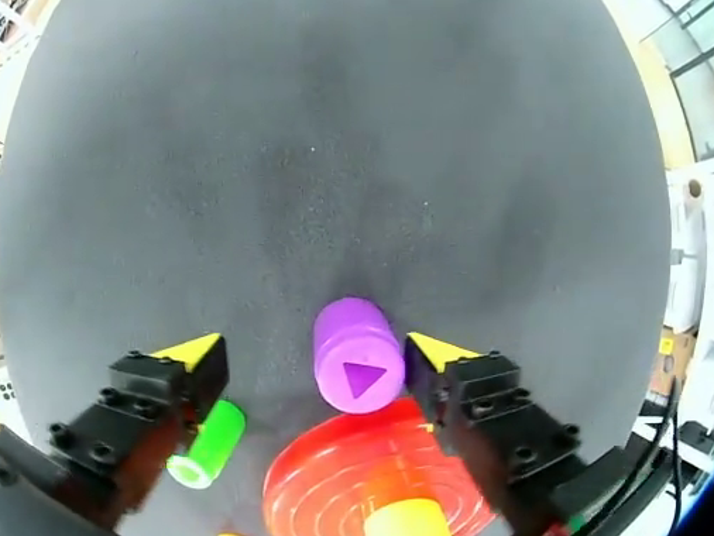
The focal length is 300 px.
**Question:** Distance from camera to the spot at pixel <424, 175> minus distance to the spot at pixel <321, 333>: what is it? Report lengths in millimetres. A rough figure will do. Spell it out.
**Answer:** Twenty-three millimetres.

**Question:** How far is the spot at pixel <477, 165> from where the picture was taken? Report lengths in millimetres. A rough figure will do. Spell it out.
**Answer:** One hundred thirty-nine millimetres.

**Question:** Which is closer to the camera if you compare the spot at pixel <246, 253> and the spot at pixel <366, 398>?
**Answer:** The spot at pixel <366, 398>.

